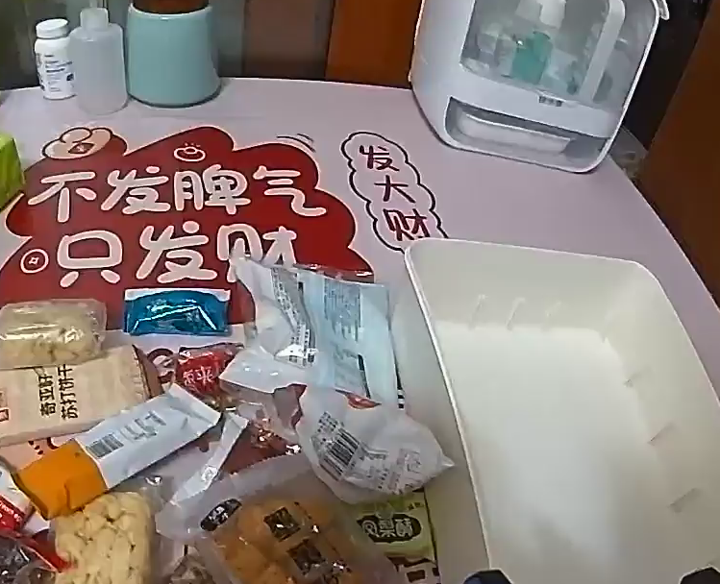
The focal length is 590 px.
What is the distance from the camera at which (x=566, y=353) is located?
511 millimetres

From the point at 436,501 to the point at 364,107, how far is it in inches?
21.23

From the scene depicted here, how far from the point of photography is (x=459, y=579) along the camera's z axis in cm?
30.9

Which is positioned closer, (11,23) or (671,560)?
(671,560)

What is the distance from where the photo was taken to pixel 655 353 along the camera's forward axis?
18.65 inches

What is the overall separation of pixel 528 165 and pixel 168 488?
1.961 ft

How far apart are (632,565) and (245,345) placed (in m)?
0.334

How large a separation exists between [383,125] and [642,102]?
106.33 inches

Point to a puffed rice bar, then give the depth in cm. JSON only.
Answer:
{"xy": [103, 559], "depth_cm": 27.2}

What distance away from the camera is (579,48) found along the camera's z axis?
0.637 metres

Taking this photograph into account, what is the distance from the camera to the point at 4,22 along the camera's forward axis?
2.045 feet

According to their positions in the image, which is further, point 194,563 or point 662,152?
point 662,152

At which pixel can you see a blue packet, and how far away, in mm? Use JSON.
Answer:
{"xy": [173, 312], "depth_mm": 419}

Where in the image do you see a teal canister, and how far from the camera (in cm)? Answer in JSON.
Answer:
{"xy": [170, 44], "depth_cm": 60.5}

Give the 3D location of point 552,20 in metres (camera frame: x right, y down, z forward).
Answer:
(0.243, -0.324, 0.627)

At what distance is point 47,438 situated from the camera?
1.119 ft

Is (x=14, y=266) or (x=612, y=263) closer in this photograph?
(x=14, y=266)

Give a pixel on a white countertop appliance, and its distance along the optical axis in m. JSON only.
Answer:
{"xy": [533, 44], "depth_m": 0.642}

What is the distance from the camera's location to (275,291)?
0.423 meters

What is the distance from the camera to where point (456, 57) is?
0.625m

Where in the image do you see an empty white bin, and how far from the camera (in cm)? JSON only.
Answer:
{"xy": [589, 429], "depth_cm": 45.9}

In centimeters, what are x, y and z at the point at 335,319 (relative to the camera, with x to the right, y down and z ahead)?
(-1.9, 2.0, 43.8)
